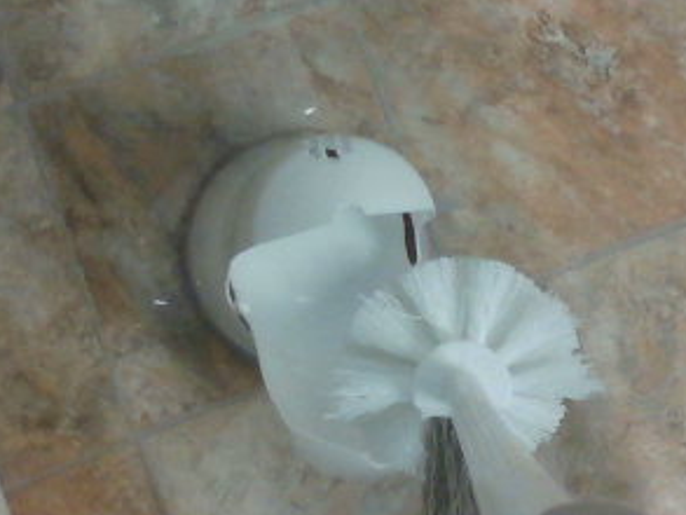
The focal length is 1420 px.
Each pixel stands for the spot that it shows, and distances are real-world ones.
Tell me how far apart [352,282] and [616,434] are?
0.203 meters

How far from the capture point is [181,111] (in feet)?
2.669

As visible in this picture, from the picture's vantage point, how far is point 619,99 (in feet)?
2.765

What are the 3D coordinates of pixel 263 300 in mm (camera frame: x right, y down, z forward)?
(-40, 22, 717)

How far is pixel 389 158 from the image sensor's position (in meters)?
0.651

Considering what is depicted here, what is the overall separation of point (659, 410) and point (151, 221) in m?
0.310

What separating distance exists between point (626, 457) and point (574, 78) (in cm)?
22.1

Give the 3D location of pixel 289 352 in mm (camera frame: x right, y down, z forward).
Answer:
(-26, 46, 700)

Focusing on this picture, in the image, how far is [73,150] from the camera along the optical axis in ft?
2.637

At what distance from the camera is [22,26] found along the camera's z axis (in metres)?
0.806

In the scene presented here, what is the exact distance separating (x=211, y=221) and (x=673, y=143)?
27.9cm

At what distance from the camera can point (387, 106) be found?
82.7 centimetres

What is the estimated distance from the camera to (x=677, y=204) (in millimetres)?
842

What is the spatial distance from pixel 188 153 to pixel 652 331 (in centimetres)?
28.6

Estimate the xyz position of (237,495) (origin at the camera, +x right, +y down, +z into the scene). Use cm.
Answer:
(-5.9, 13.1, 80.0)

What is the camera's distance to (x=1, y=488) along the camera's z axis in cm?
78.3

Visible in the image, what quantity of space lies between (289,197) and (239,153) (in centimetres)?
18.3

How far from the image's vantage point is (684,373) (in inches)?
32.86
